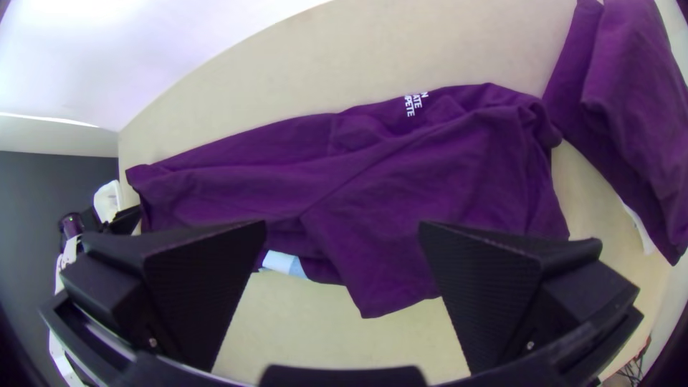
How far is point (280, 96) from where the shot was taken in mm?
289

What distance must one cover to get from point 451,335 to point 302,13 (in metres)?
0.45

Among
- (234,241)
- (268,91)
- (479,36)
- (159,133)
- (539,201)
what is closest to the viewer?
(234,241)

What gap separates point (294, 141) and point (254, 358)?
37.0 cm

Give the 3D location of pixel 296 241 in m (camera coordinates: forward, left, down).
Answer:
(0.245, 0.050, 0.081)

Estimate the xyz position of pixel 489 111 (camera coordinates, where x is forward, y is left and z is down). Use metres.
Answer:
(0.186, -0.126, -0.046)

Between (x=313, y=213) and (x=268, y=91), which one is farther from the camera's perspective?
(x=268, y=91)

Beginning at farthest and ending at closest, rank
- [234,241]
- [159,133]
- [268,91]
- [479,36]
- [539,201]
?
1. [159,133]
2. [268,91]
3. [479,36]
4. [539,201]
5. [234,241]

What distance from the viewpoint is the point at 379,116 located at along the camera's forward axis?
0.24 m

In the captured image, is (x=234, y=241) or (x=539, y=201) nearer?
(x=234, y=241)

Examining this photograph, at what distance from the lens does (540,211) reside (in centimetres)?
17.2

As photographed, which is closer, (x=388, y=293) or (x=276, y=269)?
(x=388, y=293)

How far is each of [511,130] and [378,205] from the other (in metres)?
0.14

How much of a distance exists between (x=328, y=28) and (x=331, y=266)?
0.904ft

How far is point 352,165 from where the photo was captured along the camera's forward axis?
0.23m

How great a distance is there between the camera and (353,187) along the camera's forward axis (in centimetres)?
21.1

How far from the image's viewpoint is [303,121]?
0.866 feet

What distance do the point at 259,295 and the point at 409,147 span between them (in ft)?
0.91

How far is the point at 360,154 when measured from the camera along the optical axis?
0.740 feet

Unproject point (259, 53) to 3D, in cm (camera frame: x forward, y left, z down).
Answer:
(30.3, 11.9, -15.5)

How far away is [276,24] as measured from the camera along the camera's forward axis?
0.975 feet

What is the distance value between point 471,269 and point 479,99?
0.19 metres

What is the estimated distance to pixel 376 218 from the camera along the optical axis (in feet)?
0.66
